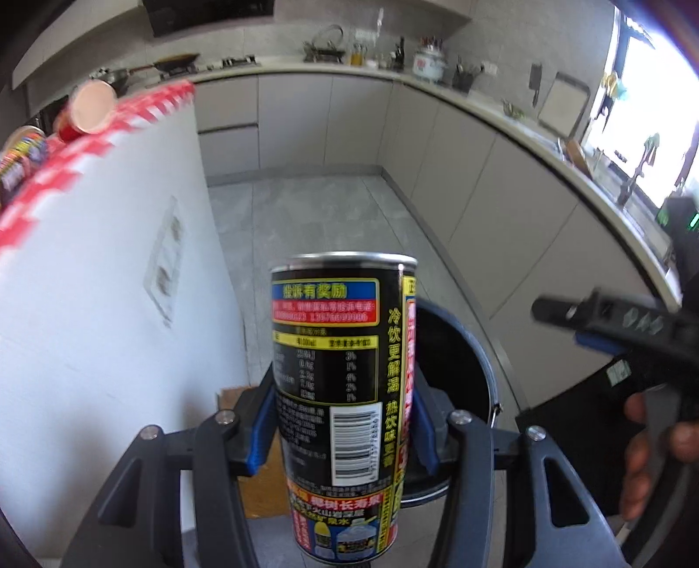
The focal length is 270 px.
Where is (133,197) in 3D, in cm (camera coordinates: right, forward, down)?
(-22.0, 20.7, -10.6)

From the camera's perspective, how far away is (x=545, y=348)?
754 millimetres

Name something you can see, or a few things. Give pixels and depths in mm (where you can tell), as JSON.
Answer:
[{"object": "red cup", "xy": [88, 114]}, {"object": "red-and-white checked cloth", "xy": [132, 114]}, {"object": "cardboard box", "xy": [263, 472]}, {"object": "black drink can", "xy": [341, 350], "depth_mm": 74}, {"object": "black trash bin", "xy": [472, 346], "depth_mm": 284}]

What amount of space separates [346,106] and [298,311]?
1729 millimetres

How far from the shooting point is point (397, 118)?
137.8 centimetres

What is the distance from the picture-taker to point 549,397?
0.727 m

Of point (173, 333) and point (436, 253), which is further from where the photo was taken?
point (436, 253)

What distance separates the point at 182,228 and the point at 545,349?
1.112 meters

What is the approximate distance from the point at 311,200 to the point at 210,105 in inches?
34.86

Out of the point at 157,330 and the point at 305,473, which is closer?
the point at 305,473

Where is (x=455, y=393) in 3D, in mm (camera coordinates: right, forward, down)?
(149, 315, 125)

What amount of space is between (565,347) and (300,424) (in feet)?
3.191

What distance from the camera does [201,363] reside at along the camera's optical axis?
0.413 metres

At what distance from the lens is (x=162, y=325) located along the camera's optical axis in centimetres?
27.8

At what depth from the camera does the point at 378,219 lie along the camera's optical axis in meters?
1.515

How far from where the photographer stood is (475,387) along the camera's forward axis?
0.917ft

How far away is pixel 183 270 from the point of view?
1.247 ft
